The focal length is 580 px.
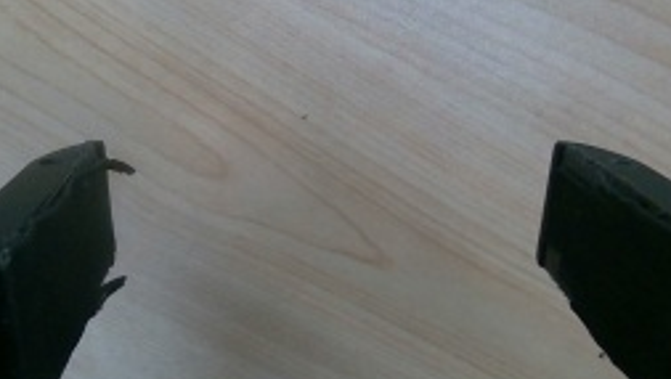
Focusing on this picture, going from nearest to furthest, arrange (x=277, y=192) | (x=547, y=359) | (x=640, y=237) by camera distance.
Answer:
(x=640, y=237) → (x=277, y=192) → (x=547, y=359)

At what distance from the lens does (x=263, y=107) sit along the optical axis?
149mm

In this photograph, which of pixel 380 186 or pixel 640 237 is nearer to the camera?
pixel 640 237

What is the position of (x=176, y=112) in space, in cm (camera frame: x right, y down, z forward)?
(-4.1, -2.0, 14.6)

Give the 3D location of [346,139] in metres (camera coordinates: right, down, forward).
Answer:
(0.002, -0.013, 0.153)

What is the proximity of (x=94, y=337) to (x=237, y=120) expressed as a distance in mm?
71

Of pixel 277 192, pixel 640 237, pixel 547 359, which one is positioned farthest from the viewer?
pixel 547 359

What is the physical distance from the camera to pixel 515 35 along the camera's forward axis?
154mm

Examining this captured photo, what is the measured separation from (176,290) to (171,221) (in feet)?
0.063

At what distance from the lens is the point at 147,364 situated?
0.158m

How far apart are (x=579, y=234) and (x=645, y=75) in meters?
0.092

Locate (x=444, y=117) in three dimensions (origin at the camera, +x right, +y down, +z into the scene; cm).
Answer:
(2.9, -1.9, 15.6)

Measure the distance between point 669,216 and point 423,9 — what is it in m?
0.091

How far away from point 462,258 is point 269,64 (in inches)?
2.94

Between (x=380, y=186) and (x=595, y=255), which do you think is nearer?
(x=595, y=255)

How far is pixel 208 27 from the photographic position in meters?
0.143

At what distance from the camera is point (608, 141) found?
0.164 metres

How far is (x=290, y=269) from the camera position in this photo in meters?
0.158

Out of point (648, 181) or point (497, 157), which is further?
point (497, 157)

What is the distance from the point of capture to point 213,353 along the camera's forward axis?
160 mm

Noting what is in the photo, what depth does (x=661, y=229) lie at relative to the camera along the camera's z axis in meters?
0.075

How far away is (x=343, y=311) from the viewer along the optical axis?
0.163 m

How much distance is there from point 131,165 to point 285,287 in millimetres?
53
